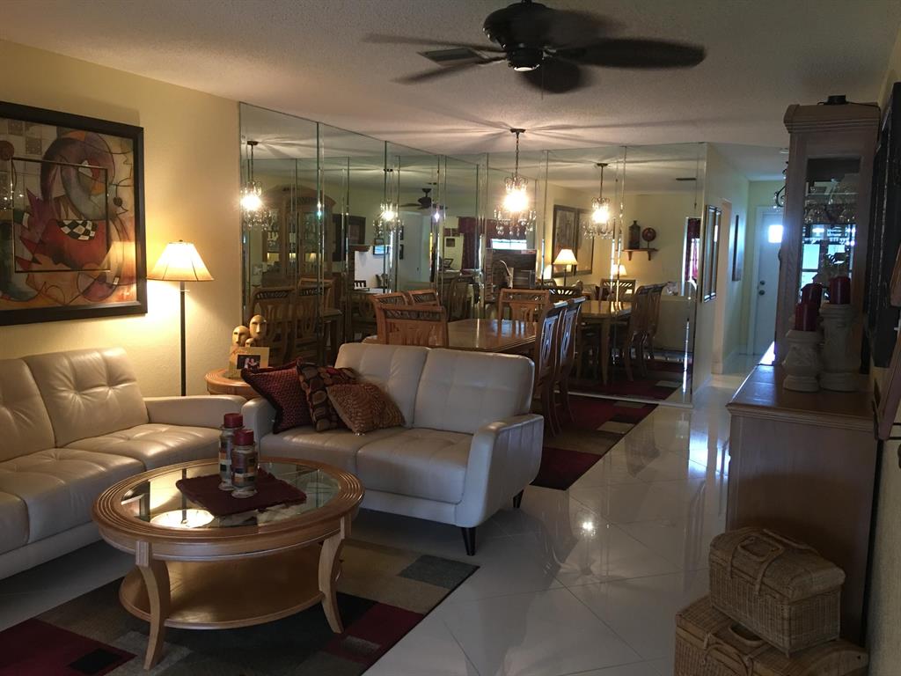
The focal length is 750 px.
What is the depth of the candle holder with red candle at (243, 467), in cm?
298.2
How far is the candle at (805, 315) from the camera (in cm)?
321.4
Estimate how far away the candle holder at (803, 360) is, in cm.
323.6
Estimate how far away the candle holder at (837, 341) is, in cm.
324.1
